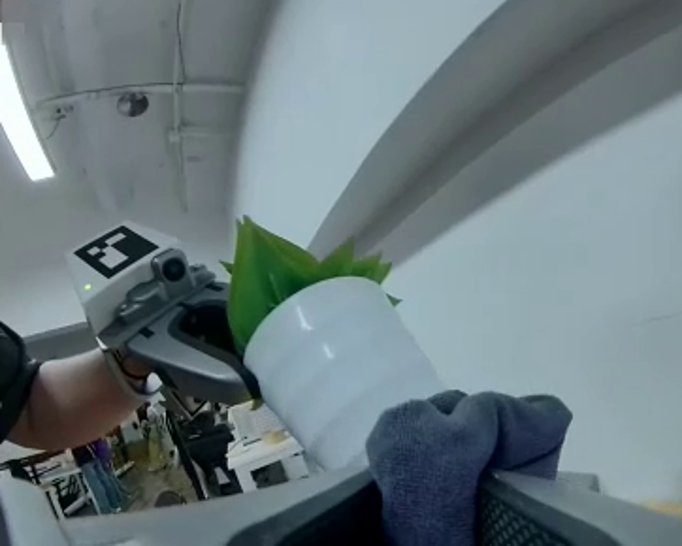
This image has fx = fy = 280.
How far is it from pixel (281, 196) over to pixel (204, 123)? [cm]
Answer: Roughly 158.1cm.
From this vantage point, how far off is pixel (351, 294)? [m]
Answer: Close to 0.138m.
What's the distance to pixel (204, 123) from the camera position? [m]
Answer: 2.144m from the camera.
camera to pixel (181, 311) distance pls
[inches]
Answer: Roughly 8.4in from the viewpoint.
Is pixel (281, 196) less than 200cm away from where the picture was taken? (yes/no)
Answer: yes
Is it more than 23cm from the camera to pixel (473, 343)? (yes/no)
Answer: yes
